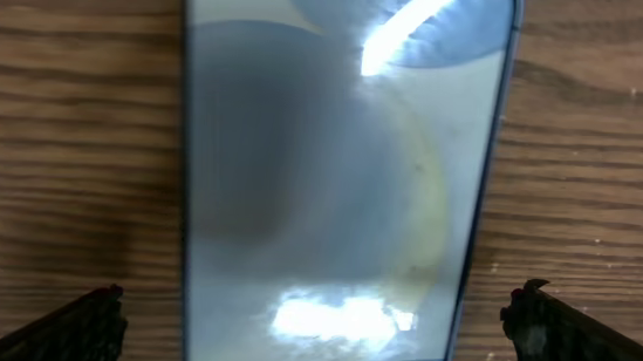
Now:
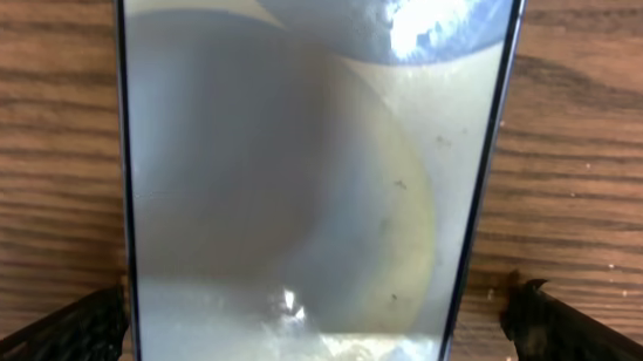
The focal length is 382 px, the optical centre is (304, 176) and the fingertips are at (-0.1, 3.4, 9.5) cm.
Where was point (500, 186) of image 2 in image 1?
[502, 172]
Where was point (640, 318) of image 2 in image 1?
[623, 287]
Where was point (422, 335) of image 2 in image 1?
[438, 296]
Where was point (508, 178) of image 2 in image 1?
[509, 165]
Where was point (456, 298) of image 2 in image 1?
[467, 265]
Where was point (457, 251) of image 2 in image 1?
[466, 226]
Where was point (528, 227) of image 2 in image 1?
[525, 207]
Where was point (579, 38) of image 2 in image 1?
[564, 45]
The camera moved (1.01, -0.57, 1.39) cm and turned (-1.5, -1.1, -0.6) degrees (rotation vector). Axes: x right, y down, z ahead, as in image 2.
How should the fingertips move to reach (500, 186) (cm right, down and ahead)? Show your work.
Match in image 1: (502, 172)
Lens distortion: small
Without the rotation = (502, 172) rotated by (1.5, 1.1, 0.6) degrees = (512, 164)
Shift in y = 164 - 186 = -22 px
Pixels from centre = 164 - 176 = -12 px
Depth = (focal length × move down - pixels from centre × move ahead) / shift = (382 × (-0.57) - (-12) × 1.39) / (-22) = (-217.74 - (-16.68)) / (-22) = -201.06 / (-22) = 9.1 cm
Right of the camera = (x - centre x) × depth / focal length = (500 - 304) × 9.1 / 382 = 4.7 cm
Down from the camera = (y - centre y) × depth / focal length = (186 - 176) × 9.1 / 382 = 0.2 cm
Offset = (right, down, depth) - fingertips = (4.7, 0.2, 9.1) - (-0.1, 3.4, 9.5) = (4.8, -3.2, -0.4) cm
If I closed now, would that point be between the fingertips? no
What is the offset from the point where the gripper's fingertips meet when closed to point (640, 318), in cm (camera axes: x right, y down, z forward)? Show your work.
Match in image 1: (623, 287)
Lens distortion: small
Without the rotation = (623, 287) rotated by (1.5, 1.1, 0.6) degrees = (632, 281)
Shift in y = 281 - 318 = -37 px
Pixels from centre = 281 - 176 = 105 px
Depth = (focal length × move down - pixels from centre × move ahead) / shift = (382 × (-0.57) - 105 × 1.39) / (-37) = (-217.74 - 145.95) / (-37) = -363.69 / (-37) = 9.8 cm
Right of the camera ≈ 8.8 cm
Down from the camera ≈ 3.7 cm
Offset = (right, down, depth) - fingertips = (8.8, 3.7, 9.8) - (-0.1, 3.4, 9.5) = (8.9, 0.3, 0.3) cm
If I closed now, would that point be between the fingertips? no
